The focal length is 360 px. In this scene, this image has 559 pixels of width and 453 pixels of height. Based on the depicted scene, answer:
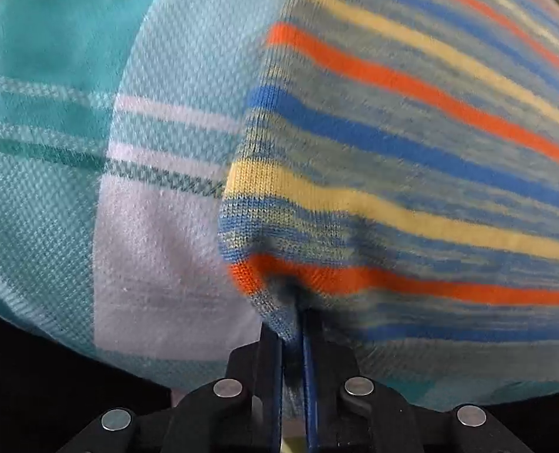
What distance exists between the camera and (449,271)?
0.420 feet

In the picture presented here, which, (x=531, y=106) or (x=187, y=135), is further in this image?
(x=531, y=106)

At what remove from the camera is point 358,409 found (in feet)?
0.238

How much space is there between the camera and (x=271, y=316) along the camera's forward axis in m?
0.100

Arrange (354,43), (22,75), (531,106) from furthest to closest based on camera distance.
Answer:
(531,106)
(354,43)
(22,75)

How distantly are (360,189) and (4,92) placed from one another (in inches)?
5.22

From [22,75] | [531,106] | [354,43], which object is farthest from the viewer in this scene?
[531,106]

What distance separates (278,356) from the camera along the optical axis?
0.092 metres

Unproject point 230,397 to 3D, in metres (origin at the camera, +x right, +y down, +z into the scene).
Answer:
(-0.011, 0.039, 0.075)

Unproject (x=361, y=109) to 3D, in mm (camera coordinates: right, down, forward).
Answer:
(29, -42, 122)

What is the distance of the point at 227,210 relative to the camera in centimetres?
10.7

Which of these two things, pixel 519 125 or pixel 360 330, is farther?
pixel 519 125

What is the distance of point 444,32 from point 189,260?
0.148 meters

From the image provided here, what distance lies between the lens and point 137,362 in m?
0.128

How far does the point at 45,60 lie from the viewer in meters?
0.098

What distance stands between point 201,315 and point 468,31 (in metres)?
0.178

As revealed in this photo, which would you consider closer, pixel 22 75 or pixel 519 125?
pixel 22 75

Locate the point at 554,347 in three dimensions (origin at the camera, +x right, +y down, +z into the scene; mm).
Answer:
(156, 70, 154)

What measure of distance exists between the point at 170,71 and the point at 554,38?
10.13 inches

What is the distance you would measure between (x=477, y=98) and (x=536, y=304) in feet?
0.336

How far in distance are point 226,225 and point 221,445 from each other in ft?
0.202

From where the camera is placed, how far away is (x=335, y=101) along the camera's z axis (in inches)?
4.71

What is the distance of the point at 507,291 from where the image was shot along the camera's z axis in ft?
0.443
